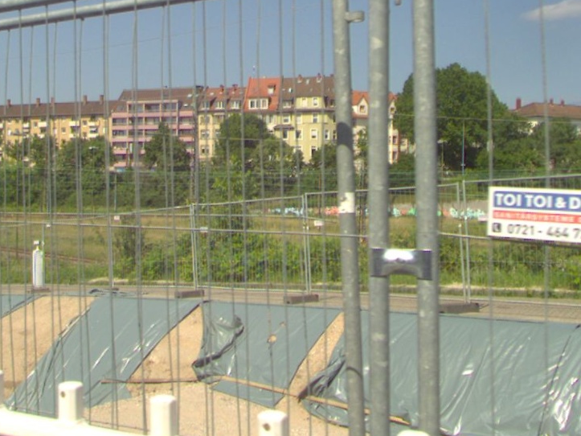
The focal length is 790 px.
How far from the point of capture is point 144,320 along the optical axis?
639 inches

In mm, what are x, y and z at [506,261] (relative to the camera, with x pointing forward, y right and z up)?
(18920, 4867, -945)

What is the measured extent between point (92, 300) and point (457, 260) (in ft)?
29.0

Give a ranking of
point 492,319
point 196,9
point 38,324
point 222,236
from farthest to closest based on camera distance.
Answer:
point 222,236, point 38,324, point 492,319, point 196,9

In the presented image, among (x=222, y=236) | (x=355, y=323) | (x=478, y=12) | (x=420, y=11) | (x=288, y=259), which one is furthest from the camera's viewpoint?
(x=222, y=236)

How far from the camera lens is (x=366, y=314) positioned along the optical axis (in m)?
13.0

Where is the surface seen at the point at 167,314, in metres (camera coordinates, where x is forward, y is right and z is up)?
(15.94, -2.51, -1.89)

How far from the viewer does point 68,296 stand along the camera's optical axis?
63.4ft

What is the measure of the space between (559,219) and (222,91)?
837mm

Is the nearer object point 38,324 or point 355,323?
point 355,323

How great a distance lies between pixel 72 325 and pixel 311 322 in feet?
22.1

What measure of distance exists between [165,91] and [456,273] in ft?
58.2

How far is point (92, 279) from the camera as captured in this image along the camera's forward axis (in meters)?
27.6

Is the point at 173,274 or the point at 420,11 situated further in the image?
the point at 173,274

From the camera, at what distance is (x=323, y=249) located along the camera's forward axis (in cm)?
2129

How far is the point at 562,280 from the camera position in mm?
16857

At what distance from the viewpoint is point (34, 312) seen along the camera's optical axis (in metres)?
19.3

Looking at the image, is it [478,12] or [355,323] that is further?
[355,323]

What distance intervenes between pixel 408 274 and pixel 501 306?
587 cm

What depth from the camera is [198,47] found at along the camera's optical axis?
83.0 inches

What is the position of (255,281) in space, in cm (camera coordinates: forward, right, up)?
(2267, -106, -174)

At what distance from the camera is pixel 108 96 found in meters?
2.22

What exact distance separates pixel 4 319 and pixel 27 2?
62.7 feet
